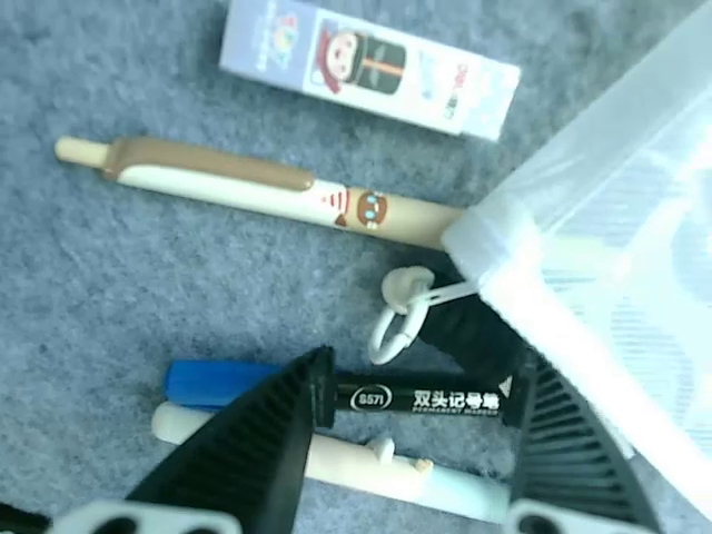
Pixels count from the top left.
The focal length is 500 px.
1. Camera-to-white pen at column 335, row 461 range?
approx. 147 mm
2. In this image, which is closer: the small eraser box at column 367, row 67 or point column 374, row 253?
the small eraser box at column 367, row 67
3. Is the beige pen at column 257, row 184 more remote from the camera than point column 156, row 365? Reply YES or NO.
NO
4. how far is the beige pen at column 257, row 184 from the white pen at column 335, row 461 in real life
approx. 83 mm
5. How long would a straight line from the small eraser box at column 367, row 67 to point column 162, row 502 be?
approx. 87 mm
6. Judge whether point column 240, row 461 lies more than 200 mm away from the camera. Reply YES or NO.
NO
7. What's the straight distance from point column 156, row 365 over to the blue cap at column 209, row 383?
approx. 21 mm
